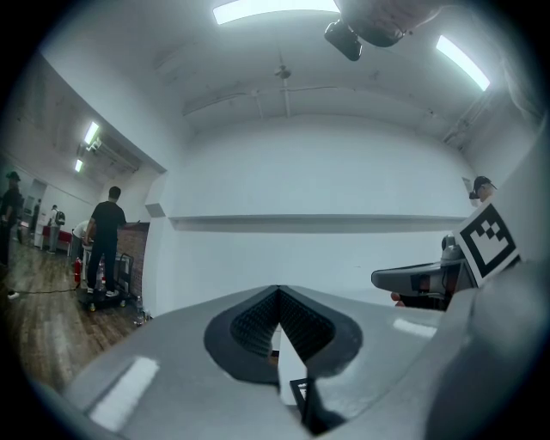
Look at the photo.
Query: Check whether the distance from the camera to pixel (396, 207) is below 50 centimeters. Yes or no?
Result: No.
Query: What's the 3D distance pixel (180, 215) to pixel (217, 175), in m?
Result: 0.686 meters.
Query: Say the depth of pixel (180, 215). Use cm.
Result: 139.2 centimeters.
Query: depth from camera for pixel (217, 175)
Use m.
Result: 1.436 meters.
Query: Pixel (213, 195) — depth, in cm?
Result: 136.4 centimeters.
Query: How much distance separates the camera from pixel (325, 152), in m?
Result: 1.268 meters.
